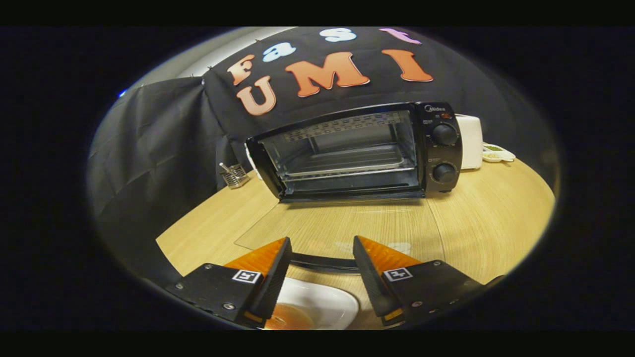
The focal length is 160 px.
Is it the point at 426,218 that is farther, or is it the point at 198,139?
the point at 198,139

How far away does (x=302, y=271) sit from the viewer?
191 mm

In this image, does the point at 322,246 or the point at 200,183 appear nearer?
the point at 322,246

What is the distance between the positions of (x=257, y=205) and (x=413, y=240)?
16.30 inches

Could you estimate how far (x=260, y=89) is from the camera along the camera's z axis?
78.4 centimetres

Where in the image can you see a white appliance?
(470, 141)

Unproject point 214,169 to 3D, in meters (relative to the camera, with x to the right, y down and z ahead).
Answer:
(-0.817, -0.138, 1.036)

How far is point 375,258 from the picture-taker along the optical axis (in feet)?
0.333

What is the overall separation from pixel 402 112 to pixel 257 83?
97.4cm

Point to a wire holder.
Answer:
(235, 175)

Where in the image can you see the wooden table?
(491, 218)

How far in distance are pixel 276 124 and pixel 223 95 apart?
0.567 metres

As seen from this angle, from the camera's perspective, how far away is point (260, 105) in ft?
2.832

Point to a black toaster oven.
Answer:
[357,148]

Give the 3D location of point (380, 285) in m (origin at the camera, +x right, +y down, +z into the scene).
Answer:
(0.033, 0.064, 0.069)

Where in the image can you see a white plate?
(327, 305)

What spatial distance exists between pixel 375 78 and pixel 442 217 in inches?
29.50

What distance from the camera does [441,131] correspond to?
0.169m

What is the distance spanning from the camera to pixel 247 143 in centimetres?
29.0

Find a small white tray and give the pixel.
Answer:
[498,154]

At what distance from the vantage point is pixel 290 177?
35.5 centimetres

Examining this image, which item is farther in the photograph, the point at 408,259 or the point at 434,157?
the point at 434,157

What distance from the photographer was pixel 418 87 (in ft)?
1.719
